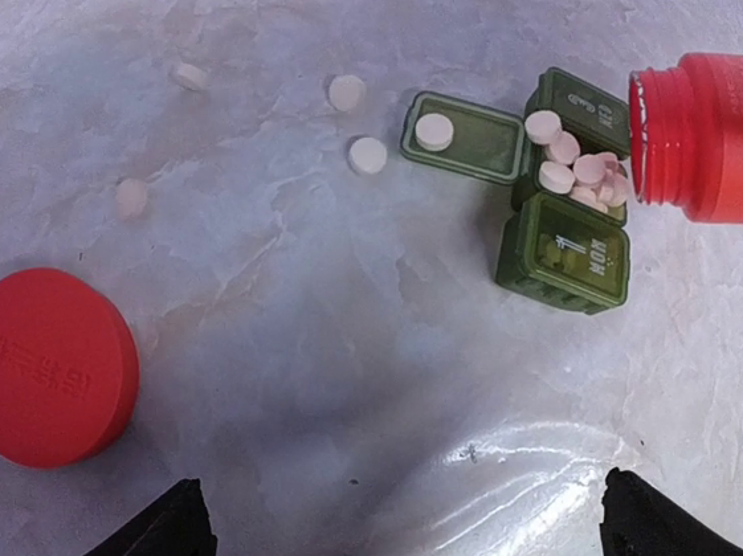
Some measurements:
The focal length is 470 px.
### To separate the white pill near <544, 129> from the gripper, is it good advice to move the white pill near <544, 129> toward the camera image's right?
Yes.

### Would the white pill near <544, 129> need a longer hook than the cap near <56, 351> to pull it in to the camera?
Yes.

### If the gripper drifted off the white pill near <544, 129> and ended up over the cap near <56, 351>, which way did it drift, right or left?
Left.

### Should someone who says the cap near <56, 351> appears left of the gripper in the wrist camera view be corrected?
No.

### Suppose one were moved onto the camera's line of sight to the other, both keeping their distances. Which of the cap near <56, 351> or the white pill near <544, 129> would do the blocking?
The cap.

